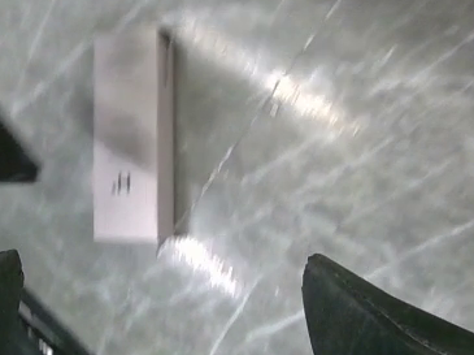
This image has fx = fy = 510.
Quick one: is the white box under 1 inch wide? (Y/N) N
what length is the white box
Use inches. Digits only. 6.6
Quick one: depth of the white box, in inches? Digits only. 15.9
